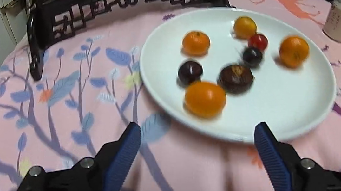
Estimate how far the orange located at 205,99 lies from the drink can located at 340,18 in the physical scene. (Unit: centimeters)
They're about 35.7 cm apart.
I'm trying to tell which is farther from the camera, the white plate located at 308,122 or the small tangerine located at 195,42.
The small tangerine is more distant.
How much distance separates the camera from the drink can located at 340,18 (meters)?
I'd say 0.320 m.
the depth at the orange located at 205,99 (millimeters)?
Maybe 180 mm.
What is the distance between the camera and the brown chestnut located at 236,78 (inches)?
Estimated at 8.4 in.
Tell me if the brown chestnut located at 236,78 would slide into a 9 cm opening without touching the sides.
Yes
